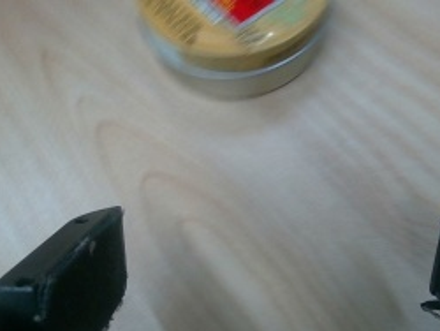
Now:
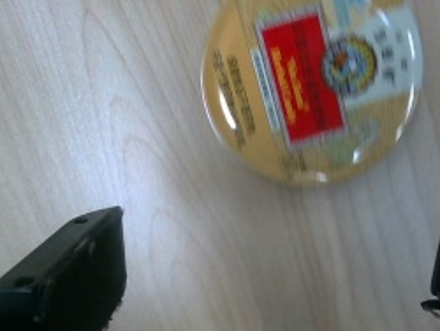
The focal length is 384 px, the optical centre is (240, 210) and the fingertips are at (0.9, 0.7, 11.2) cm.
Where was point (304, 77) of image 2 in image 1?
out of view
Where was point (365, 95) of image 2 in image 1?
out of view
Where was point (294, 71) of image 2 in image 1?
out of view
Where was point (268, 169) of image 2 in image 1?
[225, 52]
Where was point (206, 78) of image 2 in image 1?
[141, 12]
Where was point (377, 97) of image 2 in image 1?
out of view
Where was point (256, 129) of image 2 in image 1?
[200, 27]
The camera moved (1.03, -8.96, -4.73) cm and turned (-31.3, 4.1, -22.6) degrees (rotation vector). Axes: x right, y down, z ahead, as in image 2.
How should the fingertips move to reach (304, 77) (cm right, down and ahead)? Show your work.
Same point in image 1: out of view, so can't triangulate
Estimated depth ≈ 11.8 cm
Right of the camera = (x - centre x) * depth / focal length = (304 - 240) * 11.8 / 384 = 2.0 cm
Down from the camera = (y - centre y) * depth / focal length = (77 - 210) * 11.8 / 384 = -4.1 cm
From the fingertips = (right, down, depth) - fingertips = (2.0, -4.1, 11.8) - (0.9, 0.7, 11.2) = (1.1, -4.8, 0.6) cm
Between the fingers? no
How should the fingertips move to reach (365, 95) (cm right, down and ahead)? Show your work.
Same point in image 1: out of view, so can't triangulate
Estimated depth ≈ 12.0 cm
Right of the camera = (x - centre x) * depth / focal length = (365 - 240) * 12.0 / 384 = 3.9 cm
Down from the camera = (y - centre y) * depth / focal length = (95 - 210) * 12.0 / 384 = -3.6 cm
From the fingertips = (right, down, depth) - fingertips = (3.9, -3.6, 12.0) - (0.9, 0.7, 11.2) = (3.0, -4.3, 0.8) cm
Between the fingers? no
